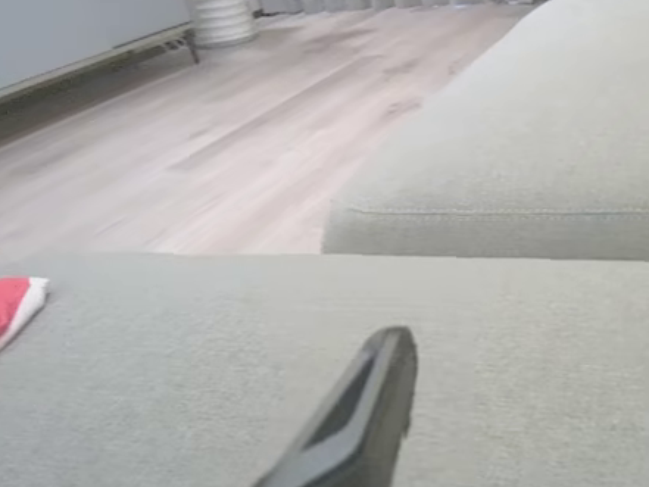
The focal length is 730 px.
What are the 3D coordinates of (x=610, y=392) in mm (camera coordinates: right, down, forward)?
(127, 68, 311)

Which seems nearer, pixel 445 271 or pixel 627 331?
pixel 627 331

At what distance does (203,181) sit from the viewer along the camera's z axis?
1980 mm

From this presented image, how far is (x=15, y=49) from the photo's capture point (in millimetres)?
2695

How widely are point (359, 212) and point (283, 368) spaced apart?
0.336 m

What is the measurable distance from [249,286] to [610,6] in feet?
3.337

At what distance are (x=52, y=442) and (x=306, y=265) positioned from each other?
0.203m

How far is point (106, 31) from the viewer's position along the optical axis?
302.0 cm

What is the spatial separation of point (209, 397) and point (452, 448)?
0.466 ft

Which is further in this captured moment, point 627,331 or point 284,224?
point 284,224

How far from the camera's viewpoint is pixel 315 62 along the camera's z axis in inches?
122.15

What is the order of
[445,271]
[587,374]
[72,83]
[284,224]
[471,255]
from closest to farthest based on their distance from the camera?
[587,374] → [445,271] → [471,255] → [284,224] → [72,83]

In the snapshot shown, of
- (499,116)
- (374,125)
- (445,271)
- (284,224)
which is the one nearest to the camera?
(445,271)

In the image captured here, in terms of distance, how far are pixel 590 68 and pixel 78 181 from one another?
1.595 metres

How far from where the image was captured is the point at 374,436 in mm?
89

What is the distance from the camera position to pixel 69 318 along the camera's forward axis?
0.543m

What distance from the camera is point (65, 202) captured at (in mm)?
2029

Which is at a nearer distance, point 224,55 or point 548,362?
point 548,362

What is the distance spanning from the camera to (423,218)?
0.684 m

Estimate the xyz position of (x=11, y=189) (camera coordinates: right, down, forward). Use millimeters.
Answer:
(-789, -136, 2227)

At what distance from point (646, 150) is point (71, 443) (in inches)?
20.13

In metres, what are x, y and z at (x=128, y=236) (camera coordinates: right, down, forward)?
(-0.397, -0.012, 1.735)

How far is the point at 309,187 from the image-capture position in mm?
1795
